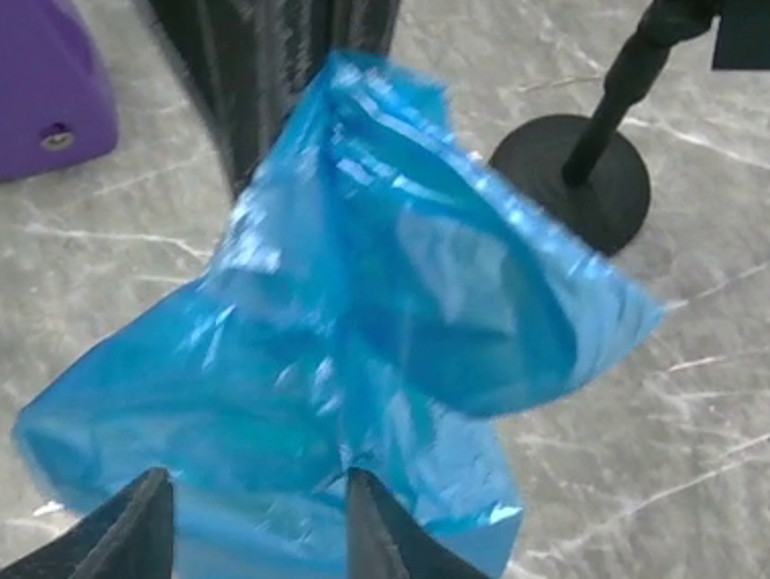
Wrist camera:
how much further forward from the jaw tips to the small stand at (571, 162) about 0.365 metres
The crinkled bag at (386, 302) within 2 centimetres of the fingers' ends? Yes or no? no
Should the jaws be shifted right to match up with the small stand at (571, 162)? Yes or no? yes
